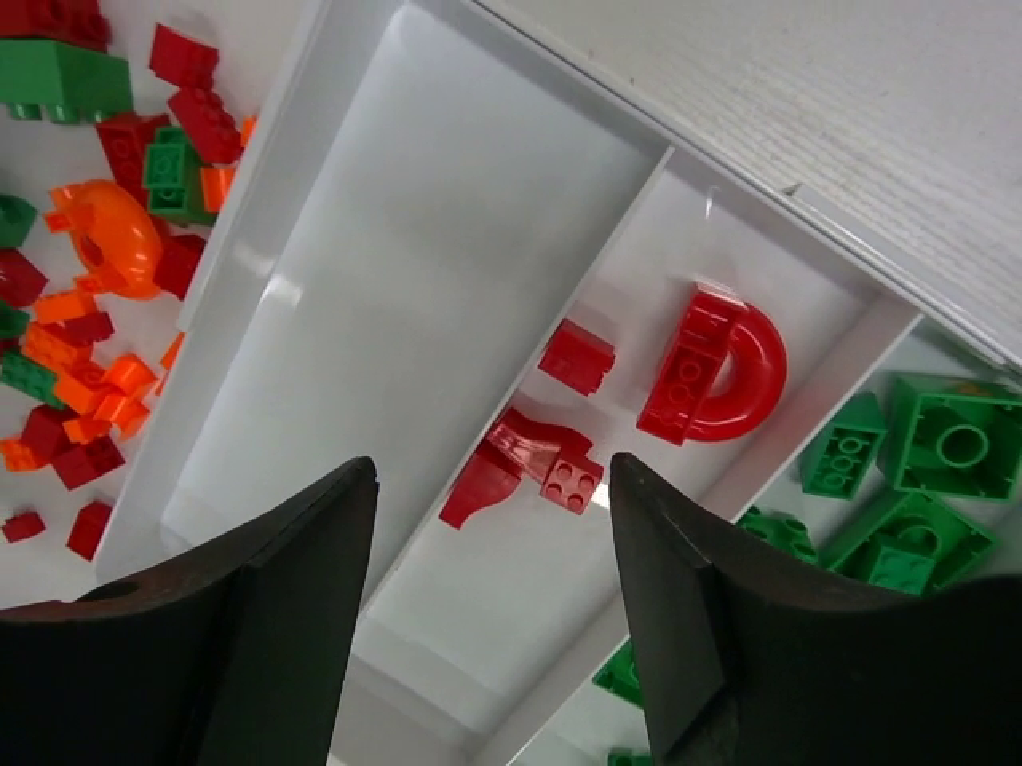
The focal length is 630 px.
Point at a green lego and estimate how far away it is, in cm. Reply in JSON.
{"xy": [955, 430], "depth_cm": 18.4}
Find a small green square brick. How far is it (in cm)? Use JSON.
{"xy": [615, 677], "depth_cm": 24.4}
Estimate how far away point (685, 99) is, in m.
0.197
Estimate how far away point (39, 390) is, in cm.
26.7
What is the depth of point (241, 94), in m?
0.224
